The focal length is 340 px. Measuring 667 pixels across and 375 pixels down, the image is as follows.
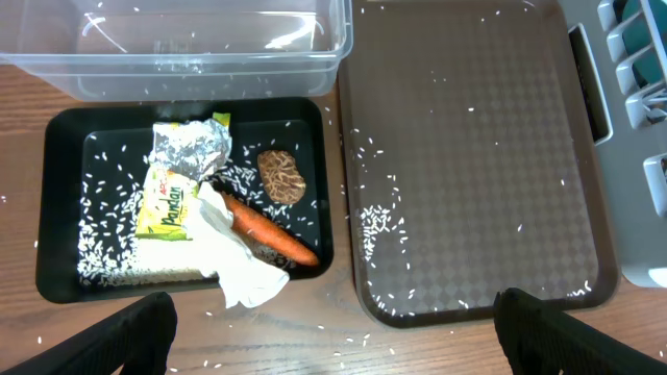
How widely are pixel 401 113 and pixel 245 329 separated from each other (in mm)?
295

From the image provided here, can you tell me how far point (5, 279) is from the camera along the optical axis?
1.102ft

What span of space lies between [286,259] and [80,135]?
0.844 ft

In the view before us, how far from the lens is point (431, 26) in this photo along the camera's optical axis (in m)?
0.429

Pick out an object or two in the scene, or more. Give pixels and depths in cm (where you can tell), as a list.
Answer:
- white tissue [235, 260]: 29.3 cm
- black bin [46, 208]: 31.8 cm
- brown serving tray [469, 156]: 39.8 cm
- carrot [271, 229]: 34.2 cm
- clear plastic tub [177, 42]
- wrapper [182, 172]: 34.9 cm

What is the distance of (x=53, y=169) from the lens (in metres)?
0.328

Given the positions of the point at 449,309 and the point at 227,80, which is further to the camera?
the point at 449,309

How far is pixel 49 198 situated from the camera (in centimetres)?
32.2

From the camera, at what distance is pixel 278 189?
353 mm

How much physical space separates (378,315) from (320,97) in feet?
0.827

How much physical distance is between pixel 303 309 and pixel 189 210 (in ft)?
0.506

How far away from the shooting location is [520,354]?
8.4 centimetres

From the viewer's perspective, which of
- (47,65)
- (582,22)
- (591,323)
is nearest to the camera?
(47,65)

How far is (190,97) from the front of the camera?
0.365 m

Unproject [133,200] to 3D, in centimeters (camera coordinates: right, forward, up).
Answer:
(-21.5, 35.7, -1.3)

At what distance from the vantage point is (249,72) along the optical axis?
0.321m

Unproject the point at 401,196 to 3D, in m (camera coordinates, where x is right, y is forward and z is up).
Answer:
(0.074, 0.382, -0.010)

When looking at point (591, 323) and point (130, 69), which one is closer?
point (130, 69)
